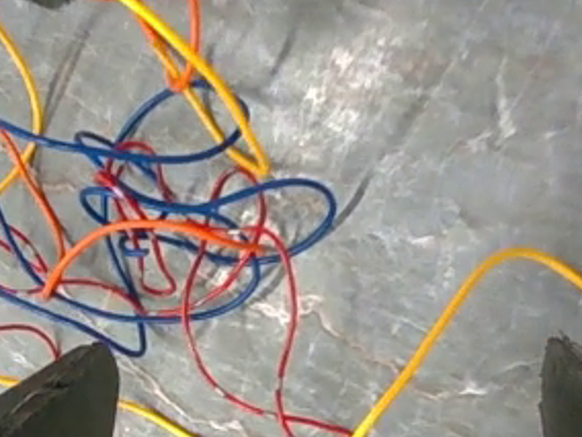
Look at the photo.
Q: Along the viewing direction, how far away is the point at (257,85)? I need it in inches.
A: Somewhere near 9.1 in.
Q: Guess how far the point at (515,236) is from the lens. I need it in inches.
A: Close to 8.1 in.
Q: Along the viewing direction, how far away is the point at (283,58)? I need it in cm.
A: It's roughly 22.7 cm from the lens.
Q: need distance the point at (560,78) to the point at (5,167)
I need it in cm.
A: Best guess: 16.5 cm.
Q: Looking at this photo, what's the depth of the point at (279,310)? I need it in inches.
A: About 9.3 in from the camera.
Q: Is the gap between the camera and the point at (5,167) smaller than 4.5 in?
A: Nope
